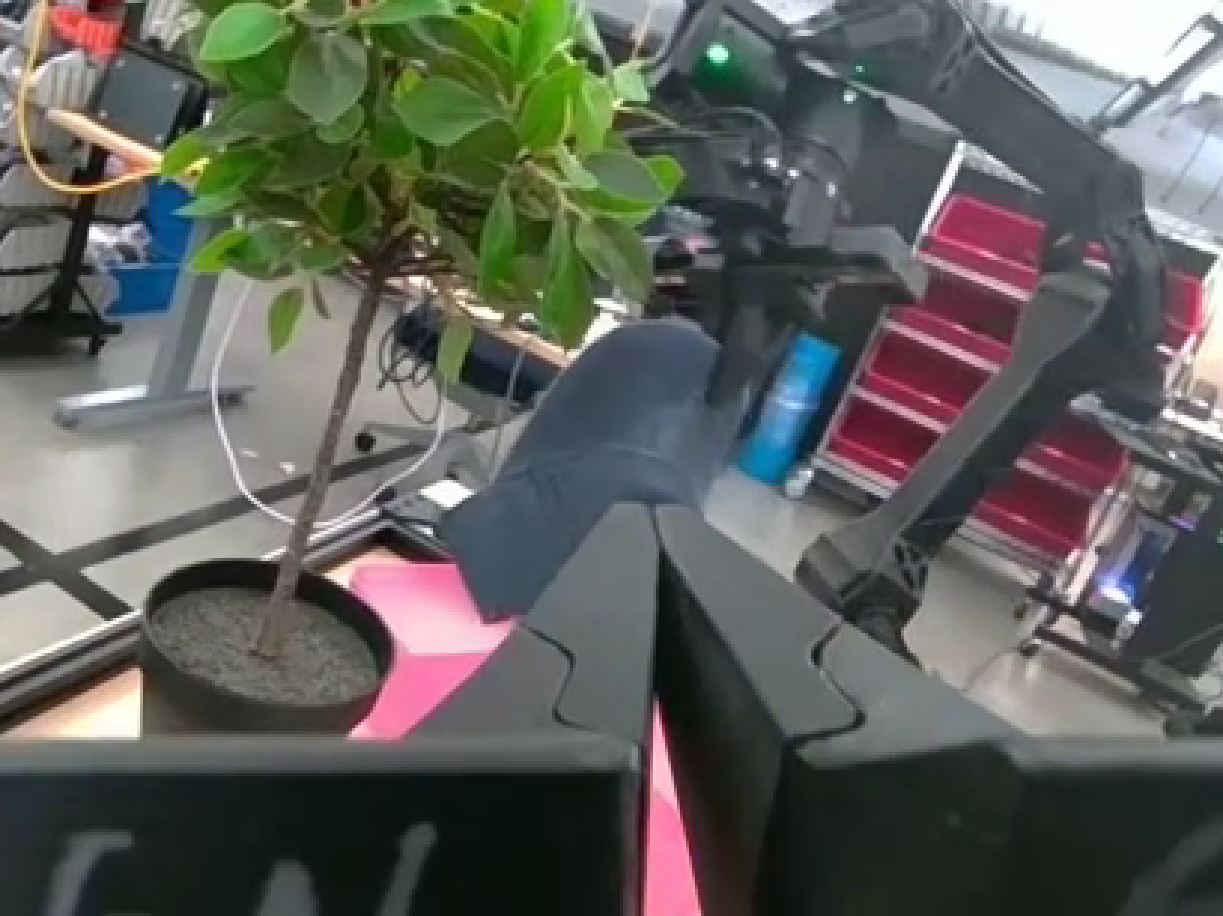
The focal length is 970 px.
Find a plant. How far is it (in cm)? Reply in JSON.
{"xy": [410, 153], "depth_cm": 34.3}
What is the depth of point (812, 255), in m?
0.52
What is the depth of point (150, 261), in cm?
370.9
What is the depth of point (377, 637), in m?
0.51
